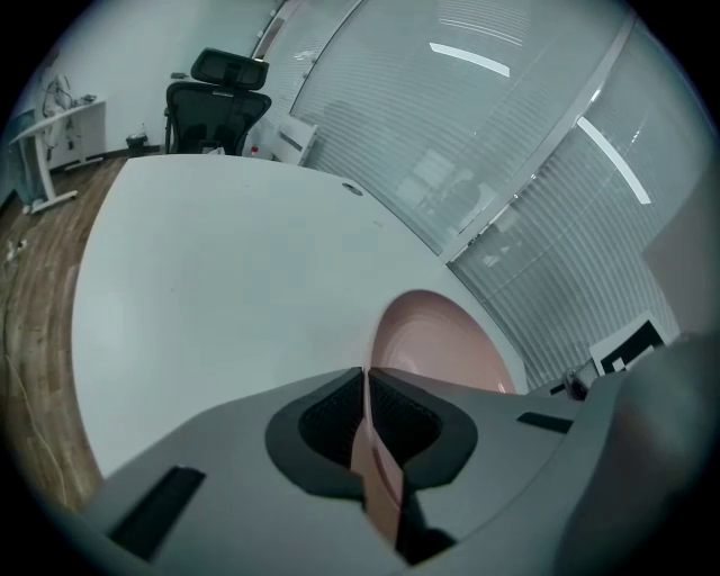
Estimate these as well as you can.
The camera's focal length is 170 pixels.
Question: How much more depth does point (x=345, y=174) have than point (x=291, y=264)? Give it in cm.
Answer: Estimated 40.6 cm.

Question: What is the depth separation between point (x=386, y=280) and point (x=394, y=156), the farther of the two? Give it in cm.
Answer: About 21.2 cm further away.

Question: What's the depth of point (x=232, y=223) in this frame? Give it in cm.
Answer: About 15.5 cm from the camera.

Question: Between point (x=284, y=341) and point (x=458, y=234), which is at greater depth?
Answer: point (x=458, y=234)

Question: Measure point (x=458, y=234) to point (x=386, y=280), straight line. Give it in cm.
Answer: Roughly 31.3 cm.

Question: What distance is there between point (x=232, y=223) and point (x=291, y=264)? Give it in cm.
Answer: Straight line: 8.7 cm.

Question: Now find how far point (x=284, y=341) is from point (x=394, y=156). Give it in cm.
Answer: Just about 57.7 cm.

